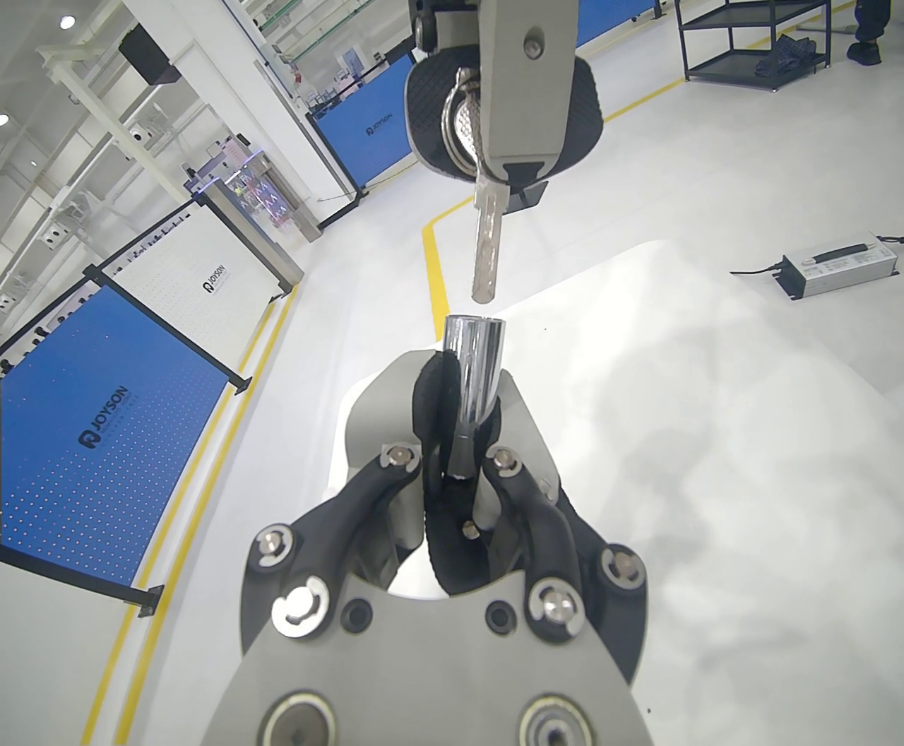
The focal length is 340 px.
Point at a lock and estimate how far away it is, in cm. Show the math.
Location: (472, 367)
Edges: (460, 478), (475, 316)
Apparent size = sqrt((475 - 460)^2 + (478 - 316)^2) = 163 px
Physical size: about 5.5 cm
Distance from the camera = focal length * physical size / apparent size = 340 * 5.5 / 163 = 11.5 cm
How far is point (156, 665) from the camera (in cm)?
129.3
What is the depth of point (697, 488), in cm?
28.0
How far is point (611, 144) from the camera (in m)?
2.11
